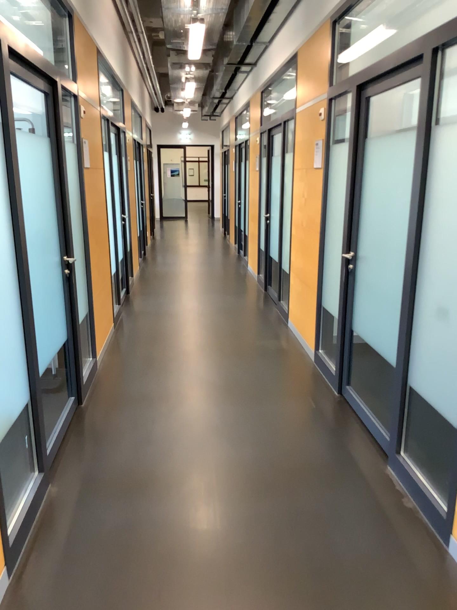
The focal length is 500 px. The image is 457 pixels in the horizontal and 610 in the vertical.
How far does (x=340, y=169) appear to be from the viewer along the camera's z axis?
10.9 feet

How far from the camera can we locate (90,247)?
402 centimetres

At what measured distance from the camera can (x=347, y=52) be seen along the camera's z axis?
13.6 feet

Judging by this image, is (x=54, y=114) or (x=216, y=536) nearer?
(x=216, y=536)

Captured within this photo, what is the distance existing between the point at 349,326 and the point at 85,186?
2237mm

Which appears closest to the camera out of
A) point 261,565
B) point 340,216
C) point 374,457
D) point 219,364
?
point 261,565

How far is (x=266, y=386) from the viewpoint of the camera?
12.4 ft

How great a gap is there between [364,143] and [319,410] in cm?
177

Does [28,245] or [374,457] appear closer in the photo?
[374,457]

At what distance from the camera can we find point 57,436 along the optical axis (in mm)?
2971

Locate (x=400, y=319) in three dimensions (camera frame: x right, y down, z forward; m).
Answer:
(0.85, 0.10, 2.49)

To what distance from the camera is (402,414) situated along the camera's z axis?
2.62m

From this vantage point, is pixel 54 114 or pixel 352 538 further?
pixel 54 114

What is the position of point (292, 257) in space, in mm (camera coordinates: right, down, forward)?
(613, -384, 4742)

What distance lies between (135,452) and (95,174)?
2270 mm

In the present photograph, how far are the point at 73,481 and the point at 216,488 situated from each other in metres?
0.74

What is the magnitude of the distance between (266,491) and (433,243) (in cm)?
144

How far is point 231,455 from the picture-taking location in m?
2.85

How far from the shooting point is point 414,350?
2453 mm

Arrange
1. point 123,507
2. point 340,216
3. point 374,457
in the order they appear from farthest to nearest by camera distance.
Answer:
point 340,216 > point 374,457 > point 123,507

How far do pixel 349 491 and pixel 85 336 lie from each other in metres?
2.33

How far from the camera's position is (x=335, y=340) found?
3.54m

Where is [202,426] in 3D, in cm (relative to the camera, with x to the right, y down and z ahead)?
(-16, 80, 317)
